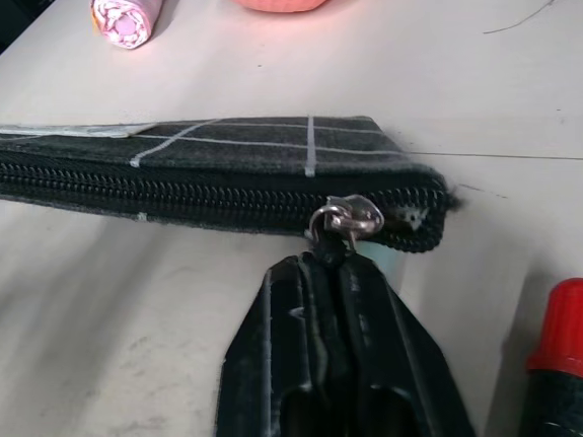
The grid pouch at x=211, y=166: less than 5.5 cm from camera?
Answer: nope
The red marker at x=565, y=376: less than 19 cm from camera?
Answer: yep
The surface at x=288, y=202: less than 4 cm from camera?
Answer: nope
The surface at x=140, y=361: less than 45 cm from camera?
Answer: yep
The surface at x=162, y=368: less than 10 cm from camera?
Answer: nope
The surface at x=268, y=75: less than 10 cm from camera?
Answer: nope
